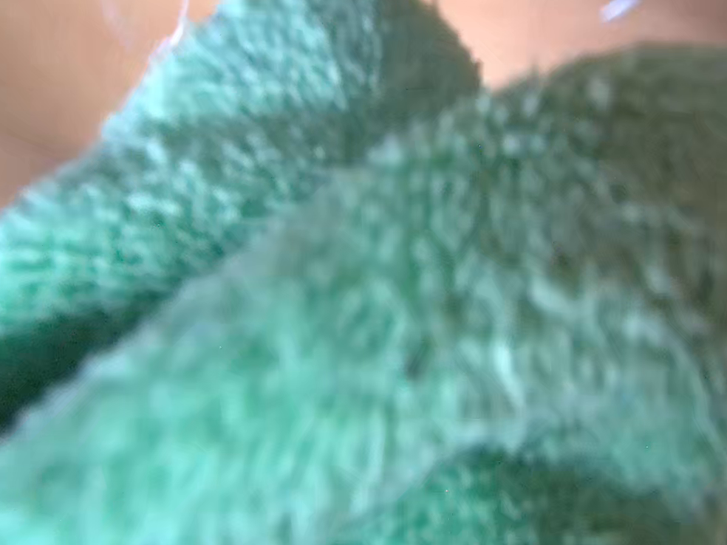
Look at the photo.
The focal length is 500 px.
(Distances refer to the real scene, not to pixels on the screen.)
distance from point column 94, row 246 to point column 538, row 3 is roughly 0.164 m
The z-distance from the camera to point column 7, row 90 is 0.453 m.
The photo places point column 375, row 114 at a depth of 0.058 m.
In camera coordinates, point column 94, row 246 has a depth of 0.058 m.
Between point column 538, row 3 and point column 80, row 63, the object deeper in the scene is point column 80, row 63.
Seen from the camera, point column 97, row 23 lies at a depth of 0.354 m.
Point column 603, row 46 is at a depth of 0.156 m.
